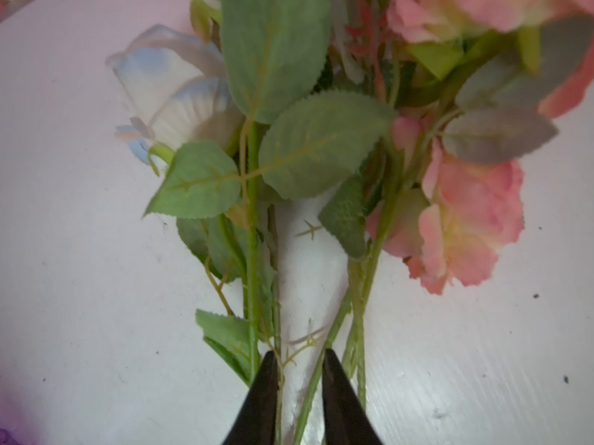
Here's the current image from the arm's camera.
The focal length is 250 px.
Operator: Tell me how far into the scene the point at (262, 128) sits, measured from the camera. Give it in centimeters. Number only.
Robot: 10.6
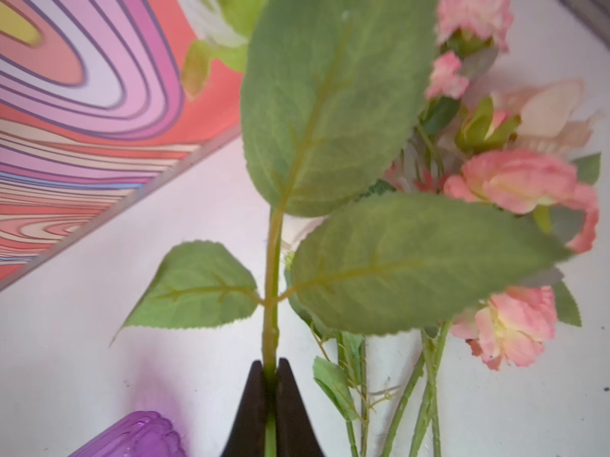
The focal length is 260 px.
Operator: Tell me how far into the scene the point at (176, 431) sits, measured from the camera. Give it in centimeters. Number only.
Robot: 26.6
